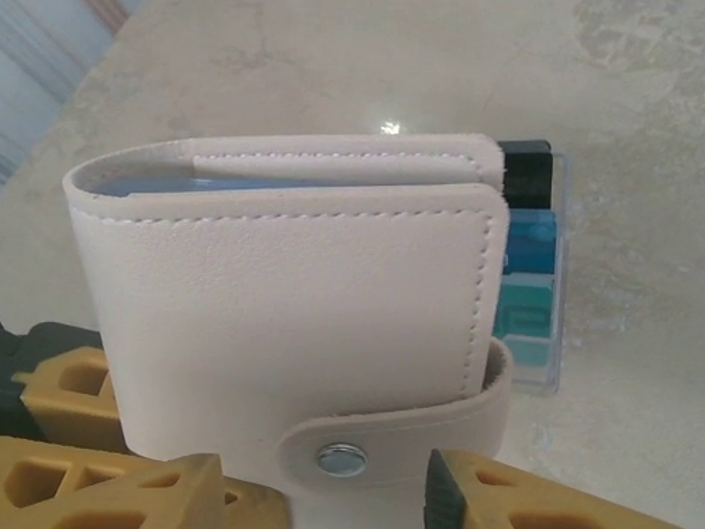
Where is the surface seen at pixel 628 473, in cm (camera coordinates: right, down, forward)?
(14.1, 10.7, 28.7)

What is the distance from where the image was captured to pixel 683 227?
1.084 ft

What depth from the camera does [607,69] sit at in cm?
38.9

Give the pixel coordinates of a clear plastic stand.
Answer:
(532, 294)

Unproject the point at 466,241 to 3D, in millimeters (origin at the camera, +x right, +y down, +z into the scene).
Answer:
(17, -3, 86)

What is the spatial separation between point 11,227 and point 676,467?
56.6 centimetres

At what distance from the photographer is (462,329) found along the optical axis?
0.306 ft

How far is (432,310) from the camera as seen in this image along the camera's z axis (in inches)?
3.58

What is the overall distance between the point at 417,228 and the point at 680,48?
38.6 centimetres

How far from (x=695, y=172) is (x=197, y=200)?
0.348 m

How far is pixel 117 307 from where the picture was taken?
0.095 meters

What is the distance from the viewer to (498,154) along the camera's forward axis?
0.321 ft

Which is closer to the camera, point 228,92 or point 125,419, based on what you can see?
point 125,419

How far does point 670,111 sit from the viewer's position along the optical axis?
0.362 metres

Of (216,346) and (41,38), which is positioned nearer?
(216,346)

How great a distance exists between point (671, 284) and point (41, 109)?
0.642 meters

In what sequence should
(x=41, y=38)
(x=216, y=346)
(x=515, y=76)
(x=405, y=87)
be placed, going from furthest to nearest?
(x=41, y=38), (x=405, y=87), (x=515, y=76), (x=216, y=346)

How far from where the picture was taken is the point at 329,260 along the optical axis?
0.282 ft
